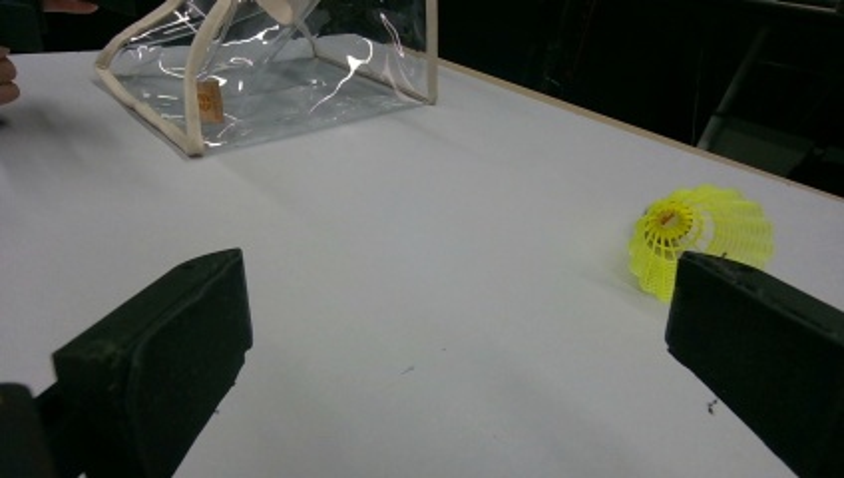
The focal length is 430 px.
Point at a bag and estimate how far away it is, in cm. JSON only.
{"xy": [269, 80], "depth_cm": 45.5}
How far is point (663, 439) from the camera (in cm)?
16.7
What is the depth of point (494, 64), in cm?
177.0
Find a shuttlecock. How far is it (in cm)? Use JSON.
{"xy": [701, 234], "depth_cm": 24.8}
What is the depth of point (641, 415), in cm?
17.4
